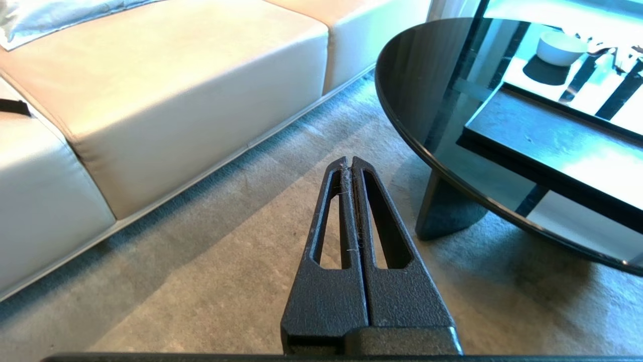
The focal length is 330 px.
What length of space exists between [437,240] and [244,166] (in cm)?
68.7

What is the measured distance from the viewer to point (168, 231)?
949 mm

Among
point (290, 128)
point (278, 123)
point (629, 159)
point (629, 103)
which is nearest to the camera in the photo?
point (629, 159)

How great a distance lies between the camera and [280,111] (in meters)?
1.060

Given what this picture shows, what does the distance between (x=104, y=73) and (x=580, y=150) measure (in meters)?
0.970

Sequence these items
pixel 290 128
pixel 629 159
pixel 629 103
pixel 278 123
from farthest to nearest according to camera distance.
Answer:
1. pixel 290 128
2. pixel 278 123
3. pixel 629 103
4. pixel 629 159

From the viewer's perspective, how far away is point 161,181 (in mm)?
804

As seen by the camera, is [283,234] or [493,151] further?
[283,234]

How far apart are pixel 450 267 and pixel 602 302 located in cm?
40.9

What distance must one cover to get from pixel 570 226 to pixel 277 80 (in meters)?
0.779

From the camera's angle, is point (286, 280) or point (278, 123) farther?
point (278, 123)

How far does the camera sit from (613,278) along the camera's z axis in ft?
3.100

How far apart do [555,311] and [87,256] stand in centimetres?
126.4

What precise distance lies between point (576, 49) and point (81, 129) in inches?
46.16

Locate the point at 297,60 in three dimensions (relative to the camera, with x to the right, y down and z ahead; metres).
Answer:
(-0.077, -0.383, 0.986)

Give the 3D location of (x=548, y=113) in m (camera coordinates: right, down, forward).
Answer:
(0.467, -0.155, 0.680)

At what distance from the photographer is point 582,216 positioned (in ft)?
1.639

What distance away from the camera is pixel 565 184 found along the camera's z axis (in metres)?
0.543

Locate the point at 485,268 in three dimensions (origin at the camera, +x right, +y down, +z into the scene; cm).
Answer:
(46.7, 23.2, 95.1)

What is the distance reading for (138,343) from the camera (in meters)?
0.746

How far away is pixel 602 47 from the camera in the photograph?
37.50 inches

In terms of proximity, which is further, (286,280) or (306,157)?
(306,157)

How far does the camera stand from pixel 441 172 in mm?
559
